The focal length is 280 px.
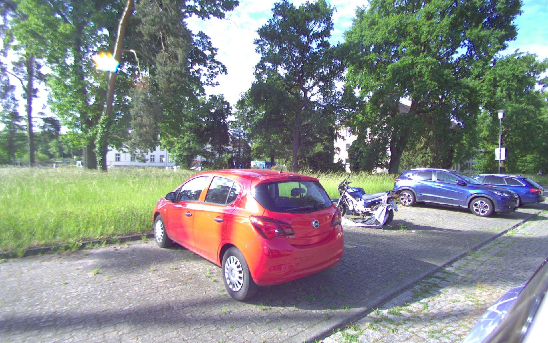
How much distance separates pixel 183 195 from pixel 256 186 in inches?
73.0

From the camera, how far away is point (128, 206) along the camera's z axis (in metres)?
6.81

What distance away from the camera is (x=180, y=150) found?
1963 inches

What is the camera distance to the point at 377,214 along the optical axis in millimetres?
7300

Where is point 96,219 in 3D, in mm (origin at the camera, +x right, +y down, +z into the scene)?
(-3555, 1018, 5797)

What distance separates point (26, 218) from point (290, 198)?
17.4 feet

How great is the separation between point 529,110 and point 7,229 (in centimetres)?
7410

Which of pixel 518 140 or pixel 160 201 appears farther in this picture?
pixel 518 140

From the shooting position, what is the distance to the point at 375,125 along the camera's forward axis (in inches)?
1549

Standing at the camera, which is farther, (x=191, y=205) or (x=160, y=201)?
(x=160, y=201)

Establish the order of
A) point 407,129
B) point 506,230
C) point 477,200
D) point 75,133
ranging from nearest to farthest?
point 506,230, point 477,200, point 75,133, point 407,129

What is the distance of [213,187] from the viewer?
417 centimetres

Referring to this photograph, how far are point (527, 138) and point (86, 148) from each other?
6646 centimetres

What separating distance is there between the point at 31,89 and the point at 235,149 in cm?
2871

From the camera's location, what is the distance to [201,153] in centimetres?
4941

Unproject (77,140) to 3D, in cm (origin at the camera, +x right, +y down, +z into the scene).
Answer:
(-1612, -225, 2364)

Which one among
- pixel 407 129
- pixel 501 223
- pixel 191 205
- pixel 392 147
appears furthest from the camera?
pixel 392 147

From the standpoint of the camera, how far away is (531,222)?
9.02 meters

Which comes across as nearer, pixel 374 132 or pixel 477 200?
pixel 477 200

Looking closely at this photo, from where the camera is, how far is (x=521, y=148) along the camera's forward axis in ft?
178

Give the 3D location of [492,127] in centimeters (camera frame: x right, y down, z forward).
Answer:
(4000, -701, 5103)

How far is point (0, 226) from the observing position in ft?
16.4

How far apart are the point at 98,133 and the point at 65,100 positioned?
355cm
